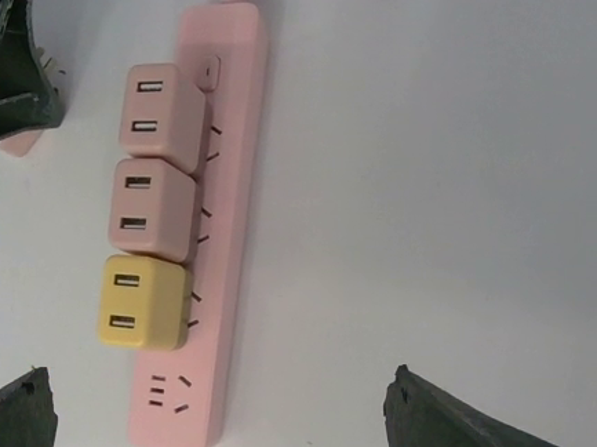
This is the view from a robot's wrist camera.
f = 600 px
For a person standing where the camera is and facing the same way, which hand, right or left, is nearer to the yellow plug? left
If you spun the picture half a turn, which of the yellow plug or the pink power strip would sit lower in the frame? the yellow plug
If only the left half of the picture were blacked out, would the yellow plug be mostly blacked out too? yes
